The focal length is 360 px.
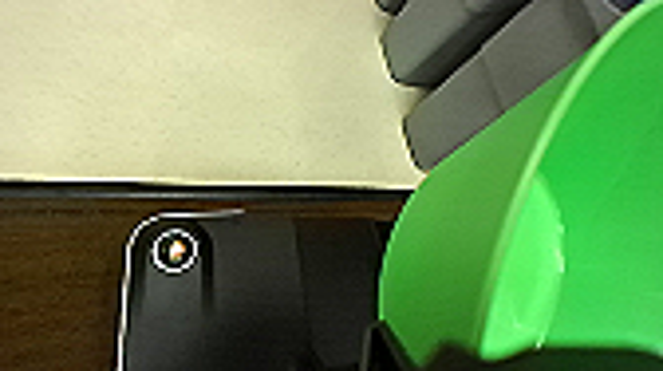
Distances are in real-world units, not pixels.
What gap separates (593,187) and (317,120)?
876 millimetres

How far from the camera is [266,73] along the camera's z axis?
992 mm

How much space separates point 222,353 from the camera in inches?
17.98

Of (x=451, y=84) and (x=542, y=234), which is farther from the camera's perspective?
(x=451, y=84)

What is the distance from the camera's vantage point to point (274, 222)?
1.833 ft

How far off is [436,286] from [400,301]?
0.022 metres

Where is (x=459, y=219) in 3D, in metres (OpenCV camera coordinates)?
(0.044, 0.011, 0.122)

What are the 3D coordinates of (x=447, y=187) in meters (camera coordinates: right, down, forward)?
(0.045, 0.001, 0.138)

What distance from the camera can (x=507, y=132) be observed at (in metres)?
0.124

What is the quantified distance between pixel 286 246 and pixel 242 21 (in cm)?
74.5

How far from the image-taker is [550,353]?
0.218 ft

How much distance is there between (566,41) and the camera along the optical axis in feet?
2.436

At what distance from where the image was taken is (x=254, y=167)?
2.898 feet

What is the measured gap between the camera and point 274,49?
1028mm

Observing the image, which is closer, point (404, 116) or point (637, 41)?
point (637, 41)

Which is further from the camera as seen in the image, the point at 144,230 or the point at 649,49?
the point at 144,230

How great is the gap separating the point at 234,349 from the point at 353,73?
2.965 feet

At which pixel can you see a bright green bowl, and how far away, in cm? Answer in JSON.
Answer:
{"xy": [554, 219], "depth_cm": 18.4}
